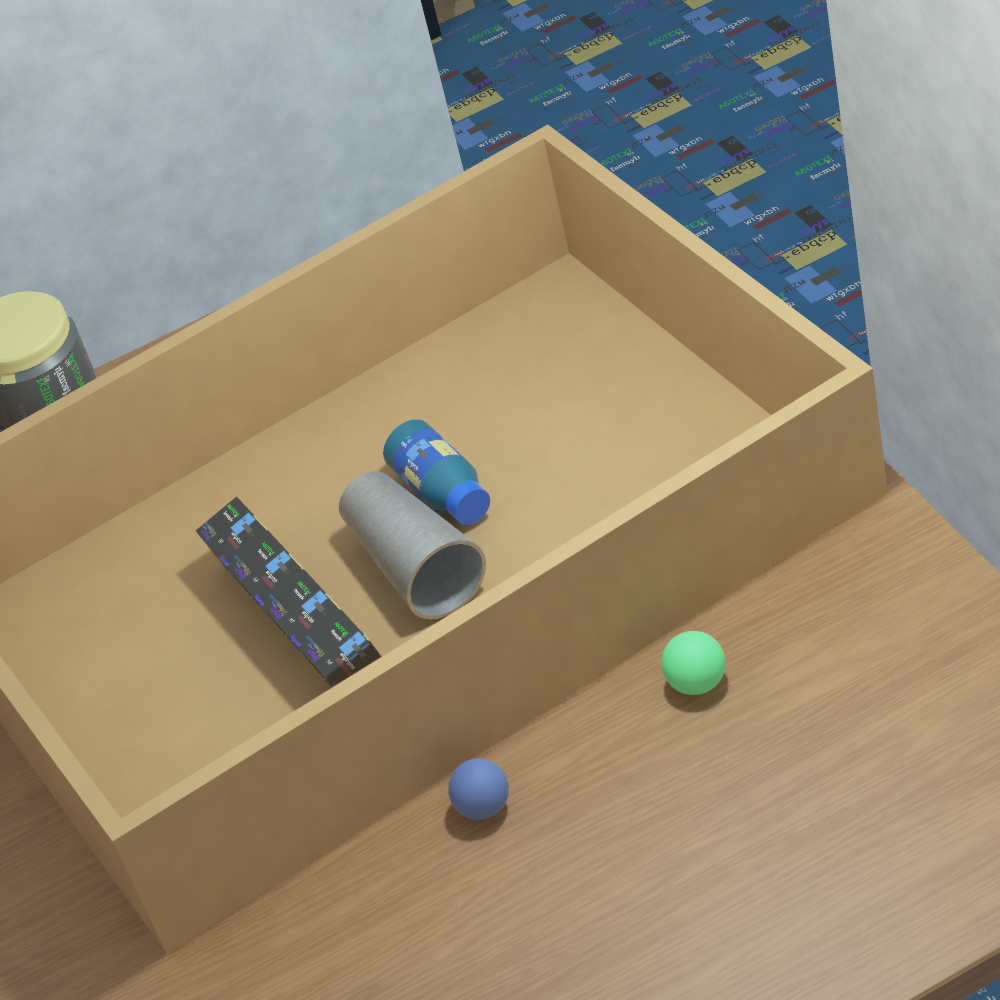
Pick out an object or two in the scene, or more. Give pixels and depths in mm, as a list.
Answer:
- bottle [436, 471]: 1865 mm
- ball [478, 789]: 1660 mm

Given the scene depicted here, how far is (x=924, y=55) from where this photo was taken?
2.13 metres

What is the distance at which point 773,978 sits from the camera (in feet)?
5.11

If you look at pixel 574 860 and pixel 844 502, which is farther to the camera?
pixel 844 502

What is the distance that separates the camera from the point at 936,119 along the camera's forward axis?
7.102 feet

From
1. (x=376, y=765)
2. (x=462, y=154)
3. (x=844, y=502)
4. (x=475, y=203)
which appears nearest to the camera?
(x=376, y=765)

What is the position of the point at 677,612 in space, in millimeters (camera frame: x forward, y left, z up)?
(1766, -122, -78)

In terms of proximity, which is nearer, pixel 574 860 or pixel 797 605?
pixel 574 860

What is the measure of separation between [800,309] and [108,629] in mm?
1257

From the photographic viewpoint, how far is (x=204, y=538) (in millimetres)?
1855

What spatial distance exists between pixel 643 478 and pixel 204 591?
333 mm

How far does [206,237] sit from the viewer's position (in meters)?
2.46

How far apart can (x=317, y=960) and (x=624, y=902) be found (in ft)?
0.65

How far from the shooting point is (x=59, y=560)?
1.94m

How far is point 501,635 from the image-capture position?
1.68 m

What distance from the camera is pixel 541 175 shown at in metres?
2.02

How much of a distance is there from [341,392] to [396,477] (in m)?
0.12

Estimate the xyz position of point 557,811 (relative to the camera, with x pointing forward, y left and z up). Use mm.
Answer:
(1680, -38, -204)
